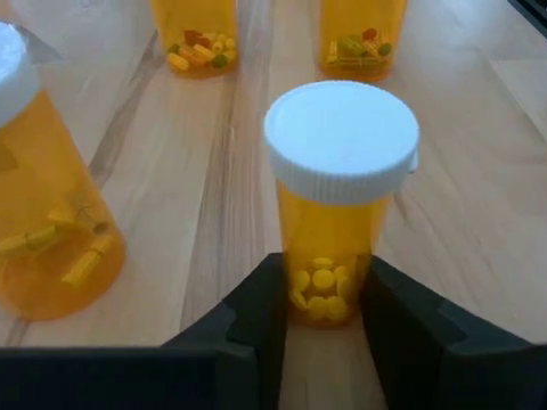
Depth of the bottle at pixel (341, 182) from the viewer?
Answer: About 2.1 inches.
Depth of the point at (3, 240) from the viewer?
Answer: About 3.2 inches.
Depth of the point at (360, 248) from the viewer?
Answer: About 3.0 inches.
